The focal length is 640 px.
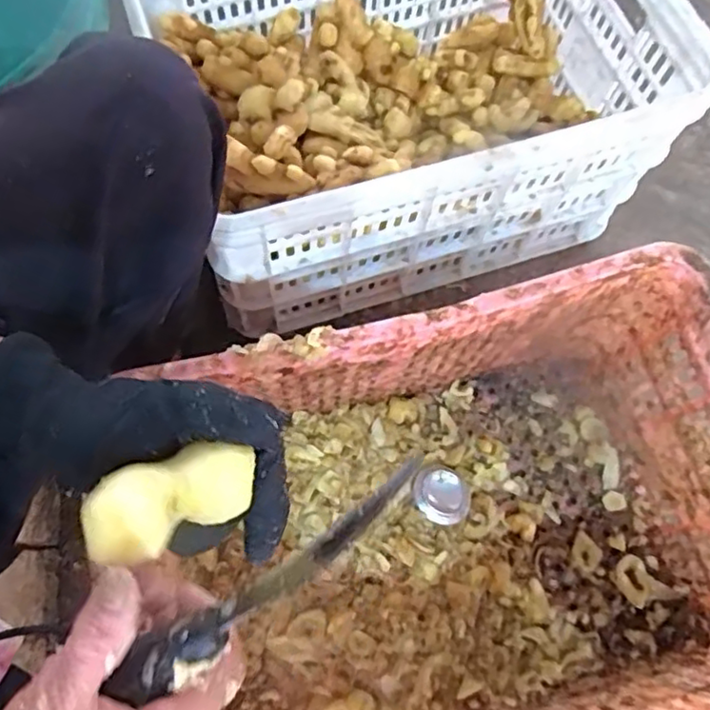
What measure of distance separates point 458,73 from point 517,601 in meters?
0.635

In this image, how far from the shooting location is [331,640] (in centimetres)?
64.5

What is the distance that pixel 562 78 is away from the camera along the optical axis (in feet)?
2.682

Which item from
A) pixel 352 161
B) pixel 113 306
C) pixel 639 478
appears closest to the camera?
pixel 113 306

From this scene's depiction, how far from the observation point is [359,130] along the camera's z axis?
2.358 feet

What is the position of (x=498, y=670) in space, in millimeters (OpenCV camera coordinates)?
(138, 307, 670)

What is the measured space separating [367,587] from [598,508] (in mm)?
270

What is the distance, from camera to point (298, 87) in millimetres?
676

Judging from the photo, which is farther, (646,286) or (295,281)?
(295,281)

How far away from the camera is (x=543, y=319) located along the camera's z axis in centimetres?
60.0

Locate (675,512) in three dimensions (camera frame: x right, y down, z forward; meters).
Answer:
(0.314, 0.153, 0.676)

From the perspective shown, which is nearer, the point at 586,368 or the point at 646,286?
the point at 646,286

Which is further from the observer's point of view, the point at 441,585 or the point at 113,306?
the point at 441,585

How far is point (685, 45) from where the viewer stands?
2.052ft

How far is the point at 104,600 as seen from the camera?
0.841 feet

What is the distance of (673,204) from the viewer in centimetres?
87.6

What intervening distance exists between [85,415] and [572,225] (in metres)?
0.666

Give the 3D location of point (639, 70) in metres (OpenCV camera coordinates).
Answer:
(0.309, -0.311, 0.703)

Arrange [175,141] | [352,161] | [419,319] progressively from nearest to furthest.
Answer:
[175,141]
[419,319]
[352,161]

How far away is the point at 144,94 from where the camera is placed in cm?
38.5

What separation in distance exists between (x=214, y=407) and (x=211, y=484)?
0.124ft

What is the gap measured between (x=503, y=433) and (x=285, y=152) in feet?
1.314

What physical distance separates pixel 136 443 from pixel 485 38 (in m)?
0.766
